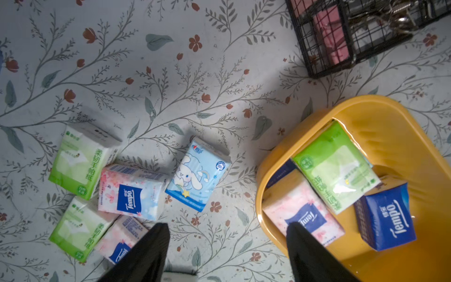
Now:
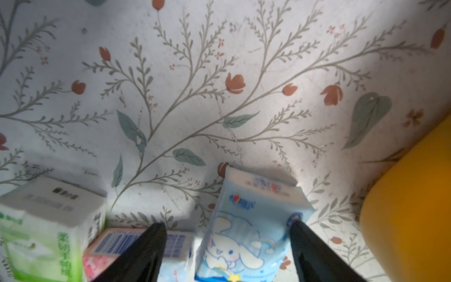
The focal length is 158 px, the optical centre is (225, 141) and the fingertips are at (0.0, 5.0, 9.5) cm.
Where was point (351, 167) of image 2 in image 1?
[254, 150]
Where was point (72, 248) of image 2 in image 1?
[100, 160]
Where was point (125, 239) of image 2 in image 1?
[127, 168]
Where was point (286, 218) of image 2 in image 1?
[216, 162]
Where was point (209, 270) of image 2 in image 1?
[174, 185]
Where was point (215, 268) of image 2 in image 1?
[177, 185]
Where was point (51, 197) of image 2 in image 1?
[94, 132]
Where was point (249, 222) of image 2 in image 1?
[198, 160]
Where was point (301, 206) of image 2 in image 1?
[226, 161]
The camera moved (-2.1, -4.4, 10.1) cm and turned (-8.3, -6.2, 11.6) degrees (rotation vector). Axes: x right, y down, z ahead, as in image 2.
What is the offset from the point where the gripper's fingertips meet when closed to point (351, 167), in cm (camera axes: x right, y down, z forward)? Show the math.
In image 1: (254, 150)
Lens distortion: small
Corrected for the turn = (254, 150) rotated by (8.3, 6.2, -11.6) degrees = (271, 119)
Parallax in x = 271 - 351 = -80 px
Pixels from centre = 271 - 225 = 46 px
Depth = (focal length * move right - pixels from centre * move ahead) / parallax = (158 * (-2.1) - 46 * 10.1) / (-80) = (-331.8 - 464.6) / (-80) = -796.4 / (-80) = 10.0 cm
Right of the camera = (x - centre x) * depth / focal length = (351 - 225) * 10.0 / 158 = 8.0 cm
Down from the camera = (y - centre y) * depth / focal length = (167 - 141) * 10.0 / 158 = 1.6 cm
From the fingertips = (right, down, depth) - fingertips = (8.0, 1.6, 10.0) - (0.0, 5.0, 9.5) = (8.0, -3.4, 0.5) cm
Between the fingers? no
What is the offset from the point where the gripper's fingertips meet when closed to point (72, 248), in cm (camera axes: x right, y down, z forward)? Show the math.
In image 1: (100, 160)
Lens distortion: small
Corrected for the turn = (100, 160) rotated by (8.3, 6.2, -11.6) degrees = (131, 158)
Parallax in y = 158 - 248 = -90 px
Pixels from centre = 158 - 141 = 17 px
Depth = (focal length * move down - pixels from centre * move ahead) / parallax = (158 * (-4.4) - 17 * 10.1) / (-90) = (-695.2 - 171.7) / (-90) = -866.9 / (-90) = 9.6 cm
Right of the camera ≈ -9.3 cm
Down from the camera ≈ 6.1 cm
From the fingertips = (right, down, depth) - fingertips = (-9.3, 6.1, 9.6) - (0.0, 5.0, 9.5) = (-9.3, 1.1, 0.1) cm
Between the fingers? no
